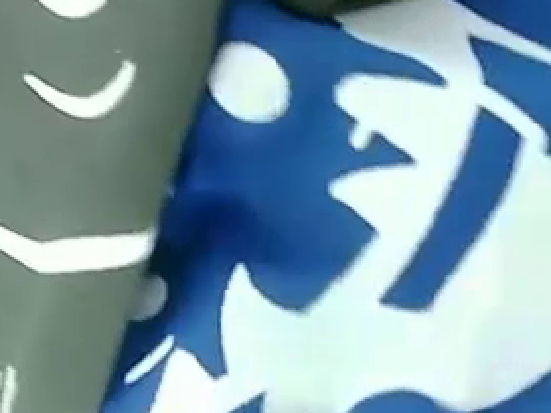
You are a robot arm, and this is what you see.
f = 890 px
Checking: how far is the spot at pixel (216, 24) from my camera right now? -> ~12.6cm
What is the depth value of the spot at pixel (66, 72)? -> ~13.2cm
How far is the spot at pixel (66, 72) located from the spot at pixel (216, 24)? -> ~2.3cm
